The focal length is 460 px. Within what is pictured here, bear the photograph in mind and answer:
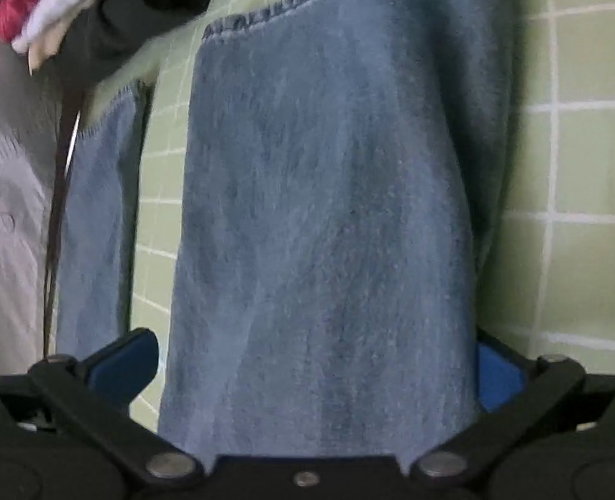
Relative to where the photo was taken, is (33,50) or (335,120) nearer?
(335,120)

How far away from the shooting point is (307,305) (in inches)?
7.14

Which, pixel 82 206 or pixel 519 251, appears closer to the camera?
pixel 519 251

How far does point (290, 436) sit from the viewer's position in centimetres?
17.9

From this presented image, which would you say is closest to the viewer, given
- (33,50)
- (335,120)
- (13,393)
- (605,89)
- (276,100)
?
(13,393)

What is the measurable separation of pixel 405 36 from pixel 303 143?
0.077 meters

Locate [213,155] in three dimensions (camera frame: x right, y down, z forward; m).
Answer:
(-0.055, -0.055, 0.262)

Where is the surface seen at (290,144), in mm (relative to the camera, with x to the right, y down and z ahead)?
(-8, -52, 222)

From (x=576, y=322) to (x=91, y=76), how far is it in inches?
19.58

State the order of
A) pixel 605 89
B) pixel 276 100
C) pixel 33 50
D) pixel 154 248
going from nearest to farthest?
1. pixel 605 89
2. pixel 276 100
3. pixel 154 248
4. pixel 33 50

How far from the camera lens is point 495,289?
142 mm

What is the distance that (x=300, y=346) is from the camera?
0.595 ft

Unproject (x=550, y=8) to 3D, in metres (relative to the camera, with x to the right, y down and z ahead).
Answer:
(0.086, -0.083, 0.130)

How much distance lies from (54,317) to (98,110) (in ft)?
0.915

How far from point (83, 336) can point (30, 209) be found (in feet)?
0.745

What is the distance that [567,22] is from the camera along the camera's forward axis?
0.412ft

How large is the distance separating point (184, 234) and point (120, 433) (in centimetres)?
21.4

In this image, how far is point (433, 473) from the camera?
54 millimetres

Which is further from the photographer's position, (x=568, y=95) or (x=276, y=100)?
(x=276, y=100)

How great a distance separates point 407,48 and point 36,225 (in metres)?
0.524

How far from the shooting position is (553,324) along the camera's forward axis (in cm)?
12.5

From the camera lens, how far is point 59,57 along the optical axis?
1.408ft

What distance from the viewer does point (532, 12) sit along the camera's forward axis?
13.6 centimetres
